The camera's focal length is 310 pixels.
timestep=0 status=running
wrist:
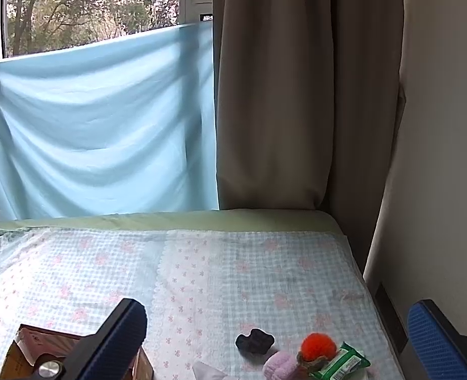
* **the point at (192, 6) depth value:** 0.953 metres
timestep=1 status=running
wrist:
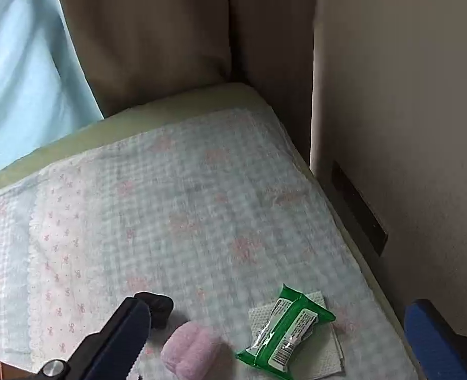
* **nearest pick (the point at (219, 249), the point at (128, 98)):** the point at (219, 249)
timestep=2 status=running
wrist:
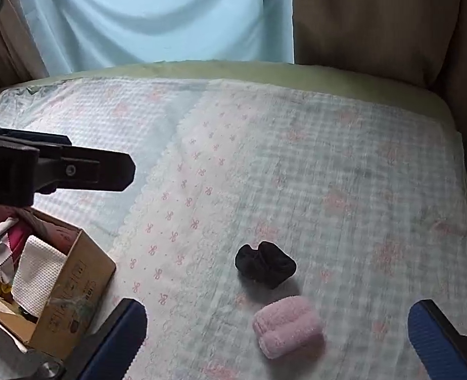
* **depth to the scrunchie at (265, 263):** 0.347 metres
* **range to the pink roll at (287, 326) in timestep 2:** 0.290 metres
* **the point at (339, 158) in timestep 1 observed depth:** 0.731 metres
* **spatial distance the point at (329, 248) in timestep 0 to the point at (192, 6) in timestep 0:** 0.928 metres
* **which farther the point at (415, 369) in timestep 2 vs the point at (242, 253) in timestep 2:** the point at (242, 253) in timestep 2
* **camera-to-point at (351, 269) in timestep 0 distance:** 0.770 metres
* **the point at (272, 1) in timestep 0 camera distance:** 0.722 metres
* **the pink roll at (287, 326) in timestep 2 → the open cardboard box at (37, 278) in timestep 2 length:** 0.356 metres
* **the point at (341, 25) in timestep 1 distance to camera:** 0.525 metres
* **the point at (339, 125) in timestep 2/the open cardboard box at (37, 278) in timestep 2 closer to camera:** the open cardboard box at (37, 278) in timestep 2
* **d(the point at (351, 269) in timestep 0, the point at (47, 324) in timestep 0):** 0.830 metres
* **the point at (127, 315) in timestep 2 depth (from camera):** 0.101 metres
